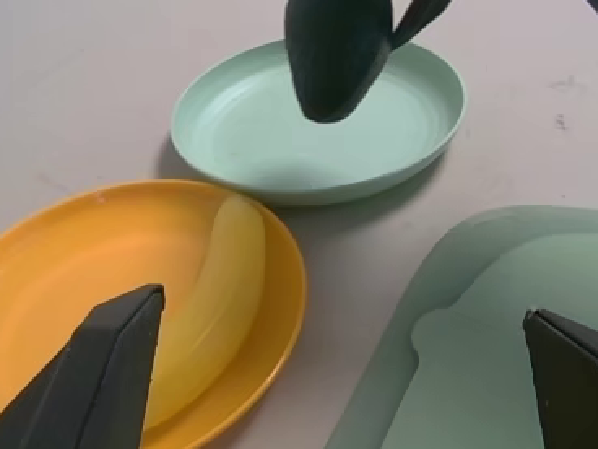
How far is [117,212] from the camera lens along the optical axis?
1.237ft

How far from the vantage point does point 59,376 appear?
0.09m

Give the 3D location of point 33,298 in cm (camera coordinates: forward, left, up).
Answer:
(33.7, 14.1, -3.9)

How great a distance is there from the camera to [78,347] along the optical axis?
0.10m

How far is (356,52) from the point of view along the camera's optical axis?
31.8 cm

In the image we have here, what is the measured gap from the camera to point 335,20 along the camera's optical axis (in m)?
0.31

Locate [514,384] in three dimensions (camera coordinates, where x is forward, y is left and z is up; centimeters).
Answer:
(27.0, -9.2, -6.9)

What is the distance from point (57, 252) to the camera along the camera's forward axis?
0.36 meters

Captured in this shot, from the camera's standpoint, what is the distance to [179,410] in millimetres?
269

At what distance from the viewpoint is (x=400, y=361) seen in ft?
0.93
